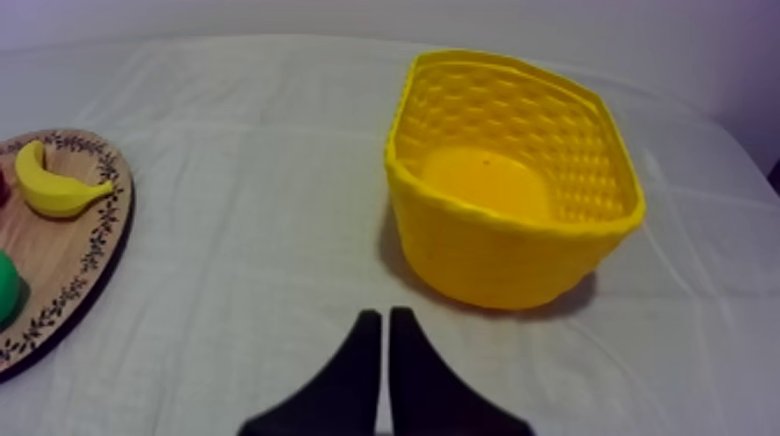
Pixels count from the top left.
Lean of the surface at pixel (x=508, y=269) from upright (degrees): 6
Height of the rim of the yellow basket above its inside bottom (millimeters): 99
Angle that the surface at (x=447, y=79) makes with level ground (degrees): 83
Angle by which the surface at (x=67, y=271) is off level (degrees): 13
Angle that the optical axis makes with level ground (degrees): 46
